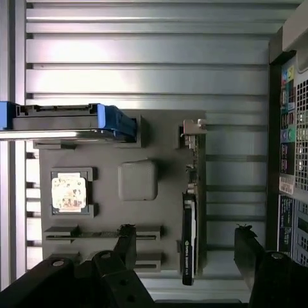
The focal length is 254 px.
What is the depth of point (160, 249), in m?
0.330
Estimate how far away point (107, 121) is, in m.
0.172
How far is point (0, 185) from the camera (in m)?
0.339
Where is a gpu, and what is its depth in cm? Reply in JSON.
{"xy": [191, 211], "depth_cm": 25.2}
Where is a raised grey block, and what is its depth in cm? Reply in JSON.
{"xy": [138, 181], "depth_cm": 18.8}
